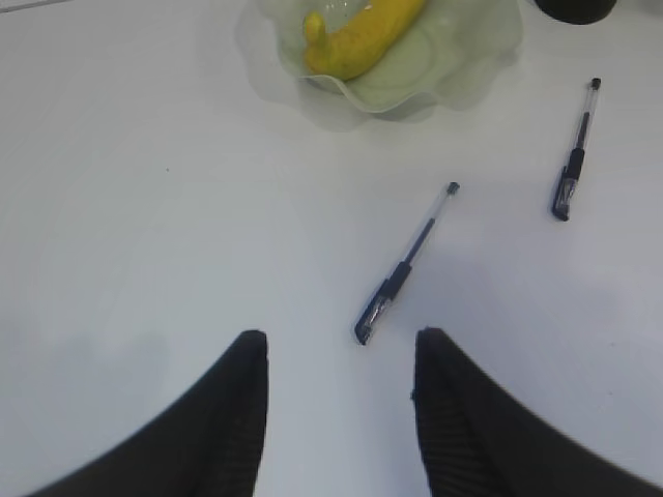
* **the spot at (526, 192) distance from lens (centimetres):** 41.0
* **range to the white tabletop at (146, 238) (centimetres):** 39.7
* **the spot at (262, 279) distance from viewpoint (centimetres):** 38.1
